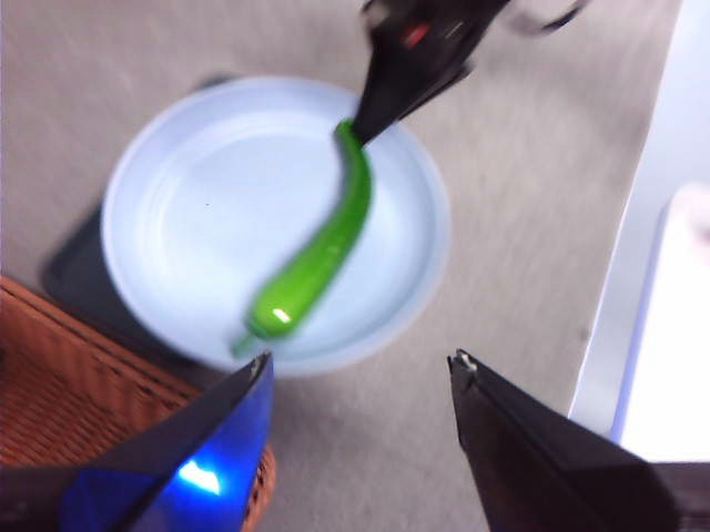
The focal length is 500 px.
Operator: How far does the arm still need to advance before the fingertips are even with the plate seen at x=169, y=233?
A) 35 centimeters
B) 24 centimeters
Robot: B
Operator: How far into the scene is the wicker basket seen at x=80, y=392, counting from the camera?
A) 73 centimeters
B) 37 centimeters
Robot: B
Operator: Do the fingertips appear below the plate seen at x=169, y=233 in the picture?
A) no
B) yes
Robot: B
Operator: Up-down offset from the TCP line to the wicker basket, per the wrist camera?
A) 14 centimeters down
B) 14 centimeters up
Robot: A
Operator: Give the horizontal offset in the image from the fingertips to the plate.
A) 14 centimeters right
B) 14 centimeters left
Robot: B
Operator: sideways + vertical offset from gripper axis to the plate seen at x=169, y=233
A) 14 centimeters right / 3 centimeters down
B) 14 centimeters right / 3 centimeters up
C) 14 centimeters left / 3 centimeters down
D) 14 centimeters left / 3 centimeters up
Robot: C
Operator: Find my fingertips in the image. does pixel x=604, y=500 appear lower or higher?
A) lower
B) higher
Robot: A
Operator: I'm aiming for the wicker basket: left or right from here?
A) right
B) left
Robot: B
